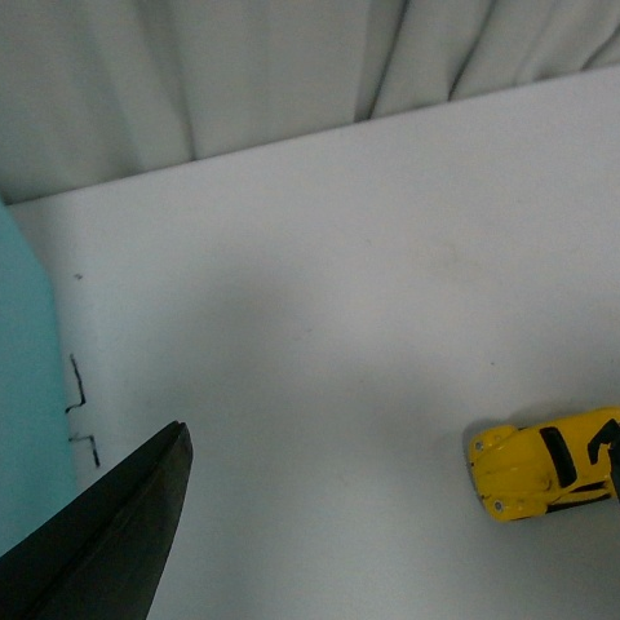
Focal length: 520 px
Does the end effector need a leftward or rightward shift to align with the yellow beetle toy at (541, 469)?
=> right
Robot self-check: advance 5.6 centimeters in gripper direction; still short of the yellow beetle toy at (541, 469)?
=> yes
